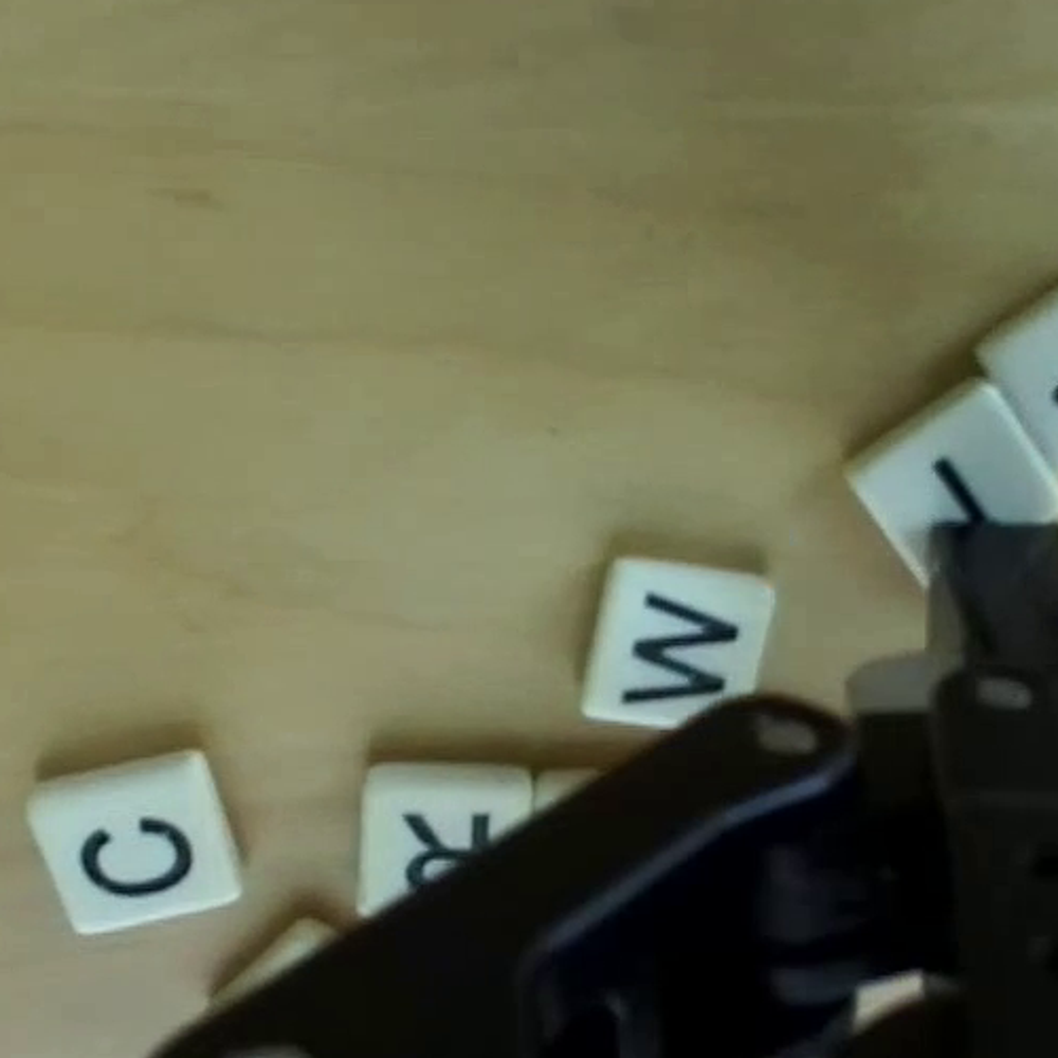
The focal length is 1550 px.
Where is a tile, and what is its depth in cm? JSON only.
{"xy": [134, 832], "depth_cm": 16.7}
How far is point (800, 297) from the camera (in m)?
0.159
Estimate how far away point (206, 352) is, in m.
0.152
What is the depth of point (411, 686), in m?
0.170
